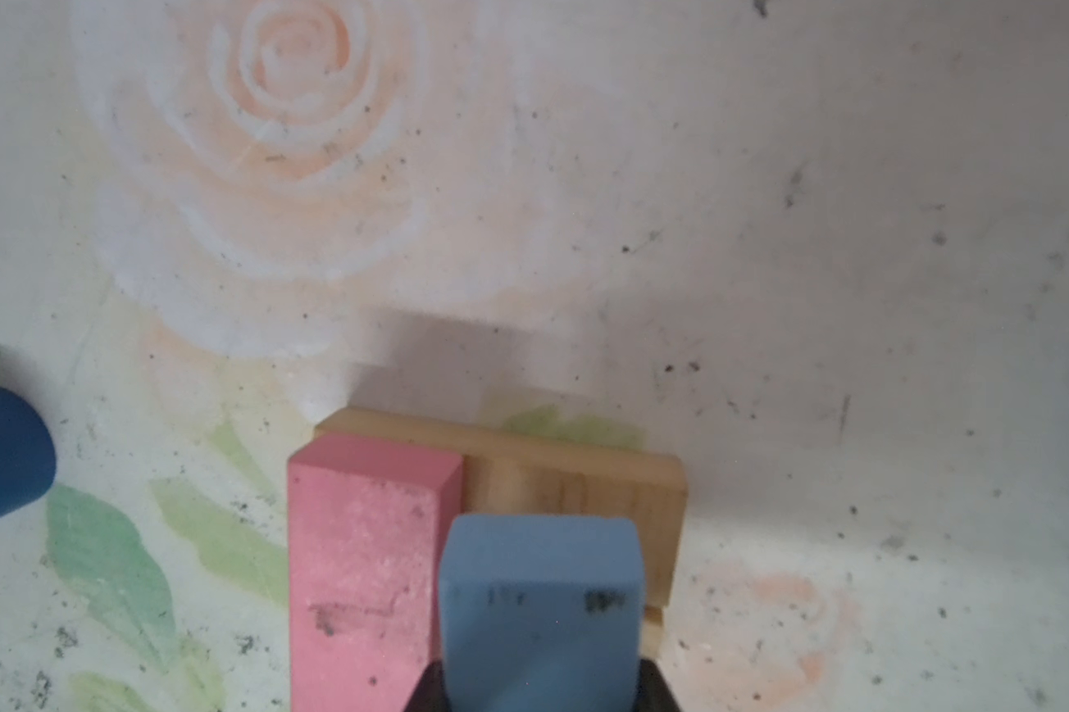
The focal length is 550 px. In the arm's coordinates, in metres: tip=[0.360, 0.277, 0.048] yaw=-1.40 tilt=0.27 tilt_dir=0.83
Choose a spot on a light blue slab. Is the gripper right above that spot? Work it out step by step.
Light blue slab: at (540, 607)
Where the gripper would land: (534, 694)
Offset right in the image ≈ 0.003 m
Offset up in the image ≈ 0.025 m
Image right, in the arm's axes = (cos(yaw), sin(yaw)) = (cos(-1.40), sin(-1.40)) = (0.170, -0.985)
Image up, in the arm's axes = (-sin(yaw), cos(yaw)) = (0.985, 0.170)
Move = offset right * image right + offset up * image up = 0.003 * (0.170, -0.985) + 0.025 * (0.985, 0.170) = (0.025, 0.001) m
Goal = tip + move = (0.360, 0.277) + (0.025, 0.001) = (0.385, 0.278) m
Distance to move = sqrt(0.025^2 + 0.001^2) = 0.025 m
Lined up (within 0.02 m)? 0.025 >= 0.02, so no
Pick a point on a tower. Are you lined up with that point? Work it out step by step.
Tower: at (579, 479)
Where the gripper would land: (534, 694)
Offset right in the image ≈ 0.005 m
Offset up in the image ≈ 0.029 m
Image right, in the arm's axes = (cos(yaw), sin(yaw)) = (cos(-1.40), sin(-1.40)) = (0.170, -0.985)
Image up, in the arm's axes = (-sin(yaw), cos(yaw)) = (0.985, 0.170)
Move = offset right * image right + offset up * image up = 0.005 * (0.170, -0.985) + 0.029 * (0.985, 0.170) = (0.029, 0.000) m
Goal = tip + move = (0.360, 0.277) + (0.029, 0.000) = (0.389, 0.277) m
Distance to move = sqrt(0.029^2 + 0.000^2) = 0.029 m
Lined up (within 0.02 m)? 0.029 >= 0.02, so no
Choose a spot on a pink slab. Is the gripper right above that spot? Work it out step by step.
Pink slab: at (365, 589)
Where the gripper would land: (534, 694)
Offset right in the image ≈ -0.031 m
Offset up in the image ≈ 0.013 m
Image right, in the arm's axes = (cos(yaw), sin(yaw)) = (cos(-1.40), sin(-1.40)) = (0.170, -0.985)
Image up, in the arm's axes = (-sin(yaw), cos(yaw)) = (0.985, 0.170)
Move = offset right * image right + offset up * image up = -0.031 * (0.170, -0.985) + 0.013 * (0.985, 0.170) = (0.008, 0.033) m
Goal = tip + move = (0.360, 0.277) + (0.008, 0.033) = (0.368, 0.310) m
Distance to move = sqrt(0.008^2 + 0.033^2) = 0.034 m
Lined up (within 0.02 m)? 0.034 >= 0.02, so no
